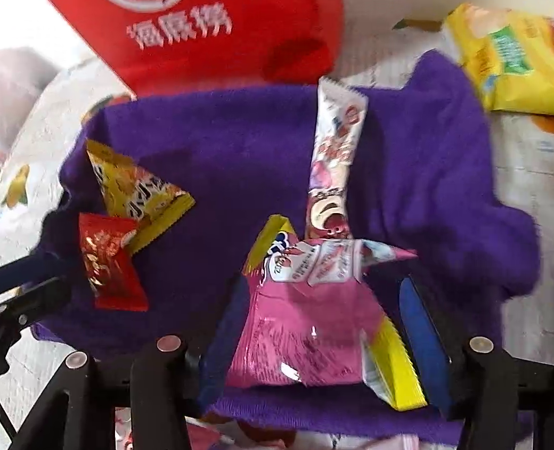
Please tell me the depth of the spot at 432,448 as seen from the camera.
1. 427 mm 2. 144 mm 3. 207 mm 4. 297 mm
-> 2.
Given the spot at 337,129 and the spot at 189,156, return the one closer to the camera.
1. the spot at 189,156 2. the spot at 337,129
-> 2.
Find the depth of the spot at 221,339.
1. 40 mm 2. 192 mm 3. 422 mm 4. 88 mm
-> 4.
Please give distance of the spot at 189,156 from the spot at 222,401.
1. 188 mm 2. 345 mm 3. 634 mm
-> 1.
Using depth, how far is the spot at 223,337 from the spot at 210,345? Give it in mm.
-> 9 mm
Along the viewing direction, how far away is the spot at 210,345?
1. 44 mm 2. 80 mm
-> 2.
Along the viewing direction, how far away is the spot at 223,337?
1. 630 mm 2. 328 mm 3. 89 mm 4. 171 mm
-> 3.
